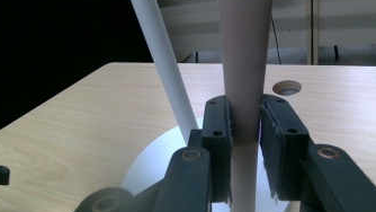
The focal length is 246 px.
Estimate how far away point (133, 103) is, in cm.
49.4
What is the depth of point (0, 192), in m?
0.357
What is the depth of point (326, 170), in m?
0.063
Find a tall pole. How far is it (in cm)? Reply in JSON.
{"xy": [155, 51], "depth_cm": 20.7}
